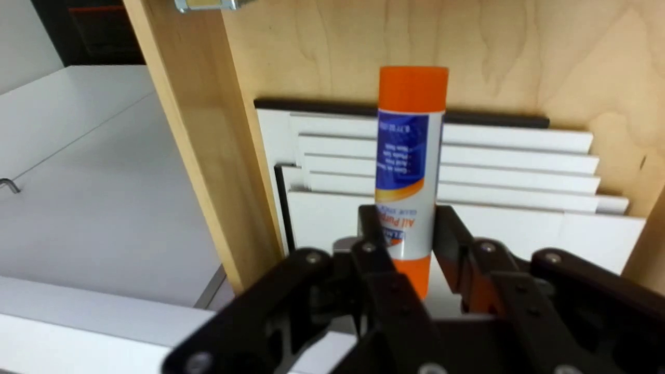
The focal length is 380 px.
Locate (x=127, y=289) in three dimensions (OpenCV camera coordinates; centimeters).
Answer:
(-22.0, 10.6, 40.3)

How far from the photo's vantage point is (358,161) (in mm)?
322

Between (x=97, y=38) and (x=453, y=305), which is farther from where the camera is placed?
(x=97, y=38)

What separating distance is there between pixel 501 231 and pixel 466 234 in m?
0.205

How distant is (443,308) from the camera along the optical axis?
0.384 m

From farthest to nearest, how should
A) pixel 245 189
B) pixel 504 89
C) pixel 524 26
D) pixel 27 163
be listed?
pixel 27 163 → pixel 245 189 → pixel 504 89 → pixel 524 26

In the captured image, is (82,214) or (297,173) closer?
(297,173)

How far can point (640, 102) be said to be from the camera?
258mm

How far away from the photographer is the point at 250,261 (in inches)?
15.24

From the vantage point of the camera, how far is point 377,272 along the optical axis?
0.108 metres

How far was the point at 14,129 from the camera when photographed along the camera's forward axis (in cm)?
75.7

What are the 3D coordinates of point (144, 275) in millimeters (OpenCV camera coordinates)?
(-208, 95, 418)

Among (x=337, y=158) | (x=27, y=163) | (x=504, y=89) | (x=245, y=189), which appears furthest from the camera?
(x=27, y=163)

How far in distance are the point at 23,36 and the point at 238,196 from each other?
1108mm

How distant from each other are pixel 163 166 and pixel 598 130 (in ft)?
1.848

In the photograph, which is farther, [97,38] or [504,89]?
[97,38]

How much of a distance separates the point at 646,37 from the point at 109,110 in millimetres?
886

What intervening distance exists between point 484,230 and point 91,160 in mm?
620

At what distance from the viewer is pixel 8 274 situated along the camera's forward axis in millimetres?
428

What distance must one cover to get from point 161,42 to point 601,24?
27.3cm

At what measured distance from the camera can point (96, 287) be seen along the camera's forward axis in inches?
16.02

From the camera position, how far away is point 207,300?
40.4cm

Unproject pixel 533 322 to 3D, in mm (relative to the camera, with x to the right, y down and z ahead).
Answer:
(45, 30, 86)
